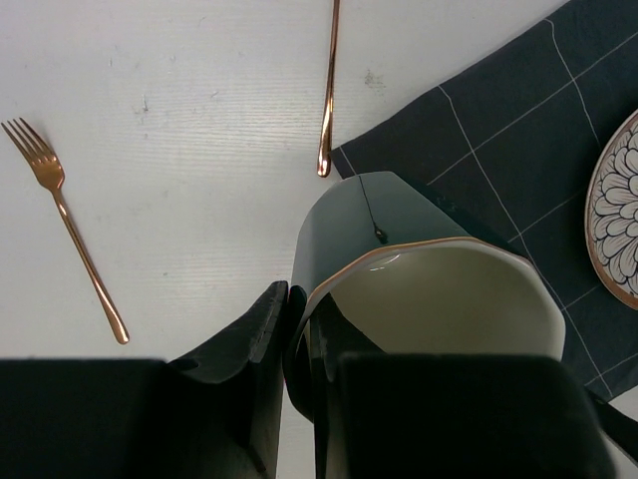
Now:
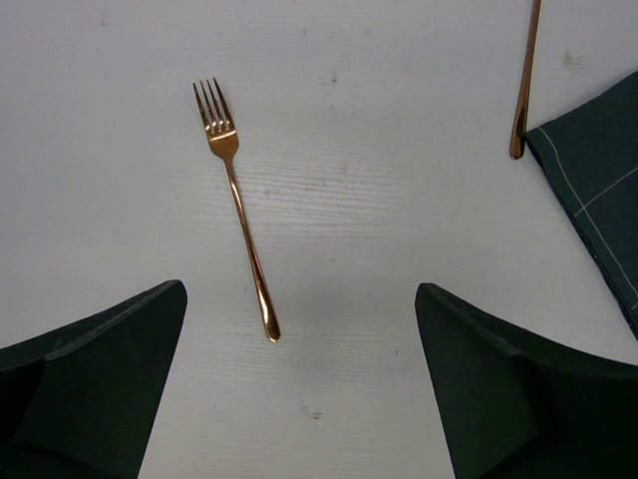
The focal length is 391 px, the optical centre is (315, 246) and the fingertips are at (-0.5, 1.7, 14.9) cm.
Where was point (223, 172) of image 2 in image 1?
[53, 203]
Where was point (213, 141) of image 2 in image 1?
[39, 173]
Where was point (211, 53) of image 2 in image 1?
[22, 86]
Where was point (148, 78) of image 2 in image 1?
out of view
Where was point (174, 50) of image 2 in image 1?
out of view
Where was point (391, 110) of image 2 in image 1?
[203, 136]
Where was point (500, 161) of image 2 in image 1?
[310, 178]
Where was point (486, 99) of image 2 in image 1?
[293, 121]
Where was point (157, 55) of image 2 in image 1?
out of view
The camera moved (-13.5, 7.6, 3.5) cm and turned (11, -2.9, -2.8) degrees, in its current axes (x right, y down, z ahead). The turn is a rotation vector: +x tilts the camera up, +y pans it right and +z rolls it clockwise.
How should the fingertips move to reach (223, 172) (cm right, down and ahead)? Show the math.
In image 1: (53, 203)
Lens distortion: small
With the camera's turn undone = (53, 203) rotated by (-11, 2.9, 2.8) degrees = (83, 267)
Disparity in x = 83 - 223 = -140 px
Pixels from centre = 83 - 315 = -232 px
Depth = (focal length * move right - pixels from centre * move ahead) / disparity = (391 * (-13.5) - (-232) * 3.5) / (-140) = (-5278.5 - (-812)) / (-140) = -4466.5 / (-140) = 31.9 cm
Right of the camera = (x - centre x) * depth / focal length = (223 - 315) * 31.9 / 391 = -7.5 cm
Down from the camera = (y - centre y) * depth / focal length = (172 - 246) * 31.9 / 391 = -6.0 cm
Offset = (right, down, depth) - fingertips = (-7.5, -6.0, 31.9) - (-0.5, 1.7, 14.9) = (-7.0, -7.7, 17.0) cm
Is that point where the fingertips would close? no
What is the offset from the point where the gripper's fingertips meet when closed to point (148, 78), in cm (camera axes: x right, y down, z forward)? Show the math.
In image 1: out of view, so can't triangulate
Estimated depth: about 31.1 cm
Right of the camera: about -13.5 cm
Down from the camera: about -13.5 cm
Offset = (right, down, depth) - fingertips = (-13.5, -13.5, 31.1) - (-0.5, 1.7, 14.9) = (-13.0, -15.2, 16.2) cm
Is that point where the fingertips would close? no
